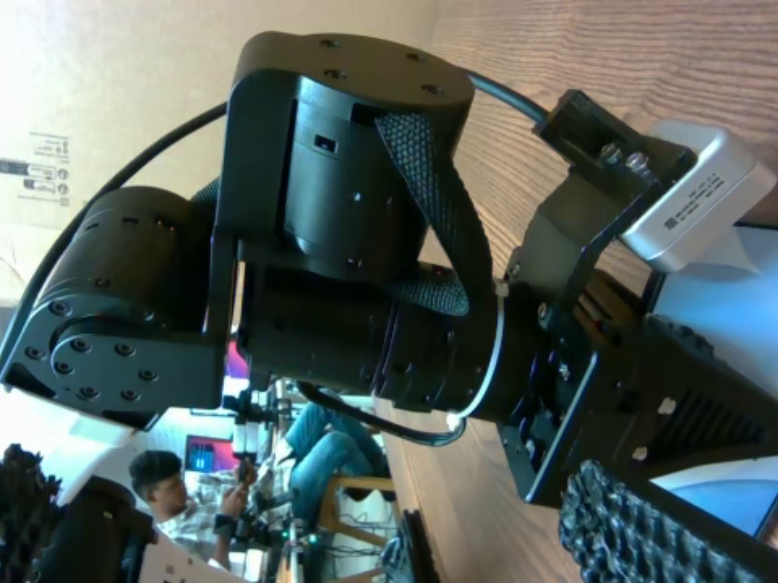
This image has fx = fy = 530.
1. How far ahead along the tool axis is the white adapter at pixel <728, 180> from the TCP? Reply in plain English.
Moving straight along its axis, the tool tip reaches the level of the white adapter at pixel <728, 180> after 8.4 cm.
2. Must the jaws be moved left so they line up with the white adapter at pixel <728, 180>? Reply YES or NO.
NO.
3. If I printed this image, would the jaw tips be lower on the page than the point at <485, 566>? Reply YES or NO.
NO.
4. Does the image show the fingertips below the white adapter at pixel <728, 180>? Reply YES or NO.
YES.
